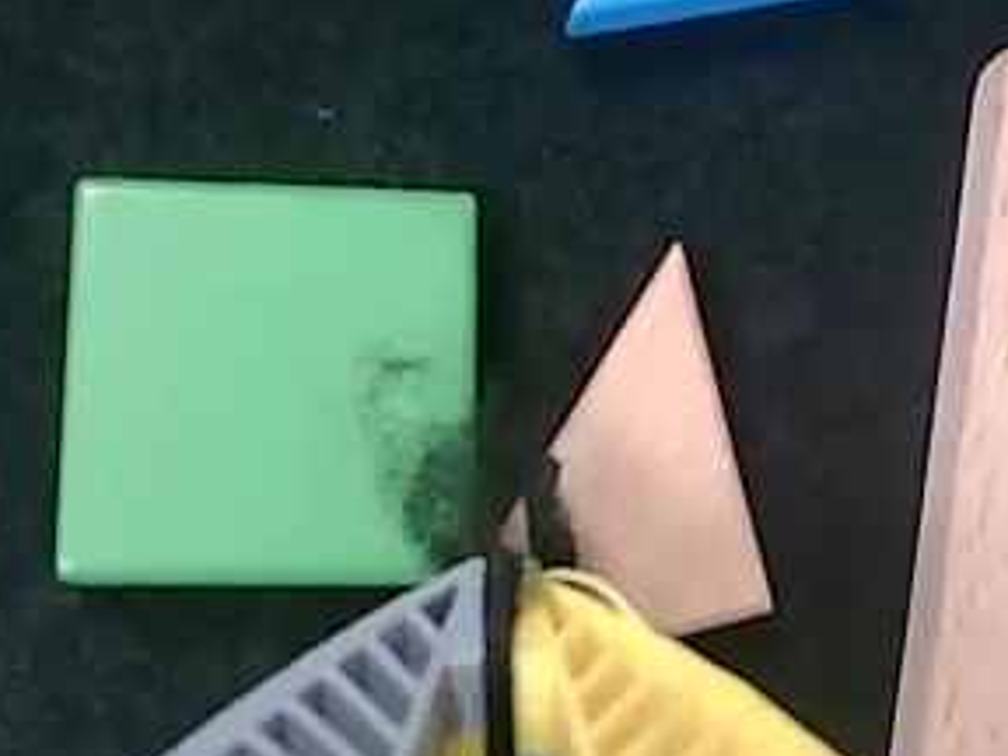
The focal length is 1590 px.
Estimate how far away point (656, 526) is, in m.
0.140
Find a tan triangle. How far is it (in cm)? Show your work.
Location: (656, 460)
Edge pixels: (545, 473), (724, 428)
Apparent size = √((724 - 545)² + (473 - 428)²) = 185 px
Actual size ≈ 1.7 cm
Distance from the camera = focal length × actual size / apparent size = 1590 × 1.7 / 185 = 14.6 cm
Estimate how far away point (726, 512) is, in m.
0.141
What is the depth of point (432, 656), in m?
0.118
